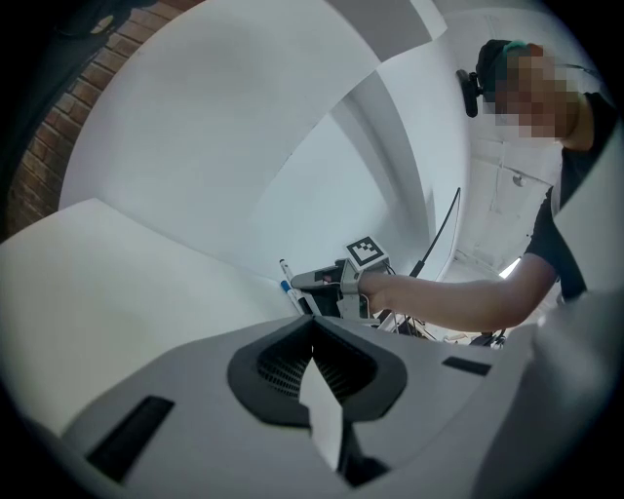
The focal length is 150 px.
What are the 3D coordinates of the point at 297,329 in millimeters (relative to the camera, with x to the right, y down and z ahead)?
(-9, 54, 86)

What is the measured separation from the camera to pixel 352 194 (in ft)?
2.083

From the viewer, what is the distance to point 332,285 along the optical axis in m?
0.255

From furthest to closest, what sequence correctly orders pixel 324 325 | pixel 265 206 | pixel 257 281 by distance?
1. pixel 265 206
2. pixel 257 281
3. pixel 324 325

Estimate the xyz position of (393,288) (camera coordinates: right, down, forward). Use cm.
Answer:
(13.5, 7.1, 21.8)

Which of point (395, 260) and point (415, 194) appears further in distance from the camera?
point (395, 260)

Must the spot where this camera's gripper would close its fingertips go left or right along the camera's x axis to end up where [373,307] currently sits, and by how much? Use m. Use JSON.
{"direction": "right", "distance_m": 0.097}

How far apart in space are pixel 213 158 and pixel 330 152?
0.426 meters

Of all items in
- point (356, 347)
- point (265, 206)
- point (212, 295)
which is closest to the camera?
point (356, 347)

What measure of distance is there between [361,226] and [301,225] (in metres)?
0.353

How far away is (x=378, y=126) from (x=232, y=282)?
0.762 m

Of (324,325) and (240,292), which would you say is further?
(240,292)

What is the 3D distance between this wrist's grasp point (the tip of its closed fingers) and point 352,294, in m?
0.140

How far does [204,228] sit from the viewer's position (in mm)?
245

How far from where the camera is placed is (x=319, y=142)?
1.510 ft

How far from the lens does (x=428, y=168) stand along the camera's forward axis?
0.613 m

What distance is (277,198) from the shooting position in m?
0.483

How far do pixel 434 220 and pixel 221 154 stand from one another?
1338 mm

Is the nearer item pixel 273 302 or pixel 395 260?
pixel 273 302

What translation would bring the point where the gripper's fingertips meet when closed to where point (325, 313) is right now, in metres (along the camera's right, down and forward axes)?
(0.019, 0.081, 0.166)

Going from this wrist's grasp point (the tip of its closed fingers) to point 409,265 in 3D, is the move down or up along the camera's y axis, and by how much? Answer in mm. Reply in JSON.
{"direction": "down", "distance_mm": 162}

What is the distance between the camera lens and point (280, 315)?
0.266 meters

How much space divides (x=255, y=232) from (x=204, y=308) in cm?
36.0

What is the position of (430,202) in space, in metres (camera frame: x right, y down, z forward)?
(0.765, -0.282, 0.774)

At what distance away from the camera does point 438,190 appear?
2.590ft

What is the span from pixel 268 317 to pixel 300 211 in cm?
40.5

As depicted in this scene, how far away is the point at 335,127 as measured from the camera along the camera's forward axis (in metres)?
0.456
